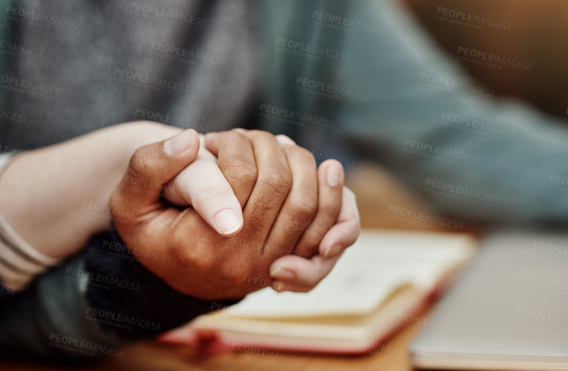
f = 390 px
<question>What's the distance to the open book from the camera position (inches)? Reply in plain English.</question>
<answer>The distance from the camera to the open book comes out to 11.0 inches.</answer>
